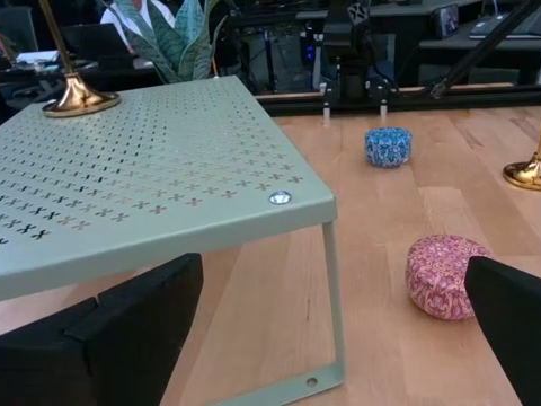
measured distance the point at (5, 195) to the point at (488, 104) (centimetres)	76.8
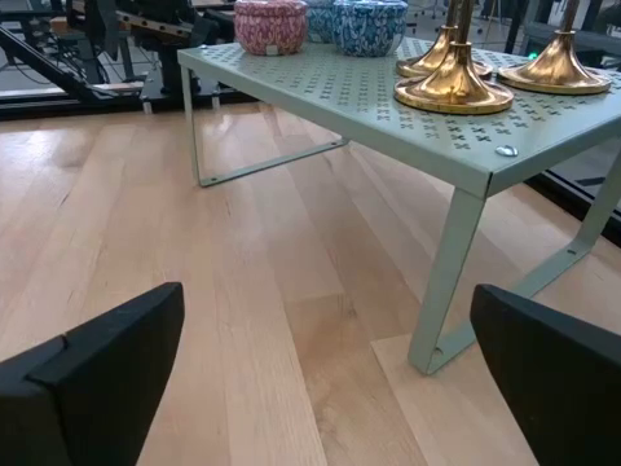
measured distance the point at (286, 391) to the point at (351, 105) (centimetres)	16.8
